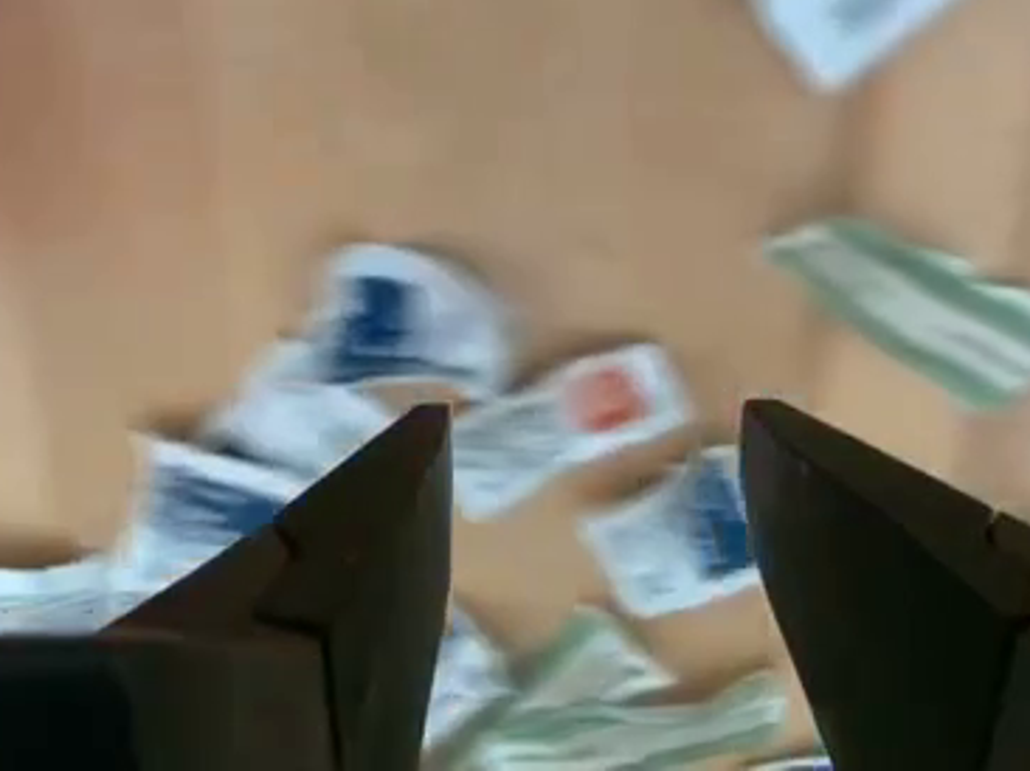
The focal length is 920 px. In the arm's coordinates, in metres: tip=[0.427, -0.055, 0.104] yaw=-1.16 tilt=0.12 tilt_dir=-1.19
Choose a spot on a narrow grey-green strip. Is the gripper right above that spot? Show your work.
Narrow grey-green strip: pixel (921, 310)
Going straight down, the gripper lands at: (497, 203)
Error right in the picture ≈ 0.102 m
Error up in the picture ≈ -0.030 m
Picture right, in the arm's axes = (cos(yaw), sin(yaw)) = (cos(-1.16), sin(-1.16)) = (0.399, -0.917)
Picture up, in the arm's axes = (-sin(yaw), cos(yaw)) = (0.917, 0.399)
Move = error right * picture right + error up * picture up = 0.102 * (0.399, -0.917) + (-0.030) * (0.917, 0.399) = (0.013, -0.106) m
Target = tip + move = (0.427, -0.055) + (0.013, -0.106) = (0.440, -0.161) m
Length of the move = sqrt(0.013^2 + (-0.106)^2) = 0.107 m
Lined up (within 0.02 m)? 0.107 >= 0.02, so no
